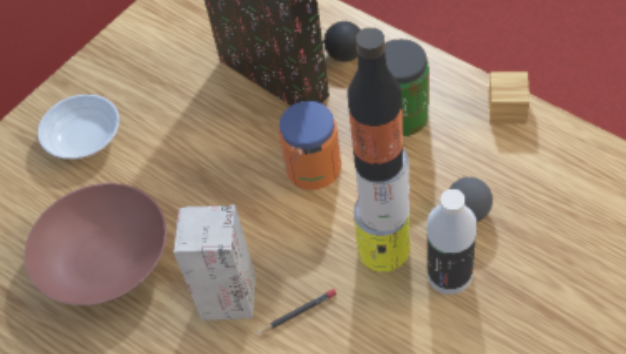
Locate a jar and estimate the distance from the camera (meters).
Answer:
[310, 145], 1.389 meters

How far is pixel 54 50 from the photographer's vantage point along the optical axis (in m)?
1.825

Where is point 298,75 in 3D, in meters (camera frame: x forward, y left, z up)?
(1.479, 0.021, 0.150)

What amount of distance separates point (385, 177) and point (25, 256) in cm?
52.9

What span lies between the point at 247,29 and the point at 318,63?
0.117 metres

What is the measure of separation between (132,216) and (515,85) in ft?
1.940

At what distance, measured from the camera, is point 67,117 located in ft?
5.206

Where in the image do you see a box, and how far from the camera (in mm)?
[215,261], 1252 mm

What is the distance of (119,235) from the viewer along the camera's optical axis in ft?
4.826

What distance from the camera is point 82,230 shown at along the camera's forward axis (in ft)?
4.851

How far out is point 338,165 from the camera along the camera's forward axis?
1472 mm

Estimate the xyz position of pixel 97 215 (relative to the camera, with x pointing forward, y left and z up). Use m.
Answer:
(1.484, 0.303, -0.052)

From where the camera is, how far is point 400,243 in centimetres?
134.5

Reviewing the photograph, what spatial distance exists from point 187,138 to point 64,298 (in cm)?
30.4

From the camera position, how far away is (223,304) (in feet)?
4.430

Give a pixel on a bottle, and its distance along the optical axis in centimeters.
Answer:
(375, 112), 109.0 centimeters

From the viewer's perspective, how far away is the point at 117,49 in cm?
167.1
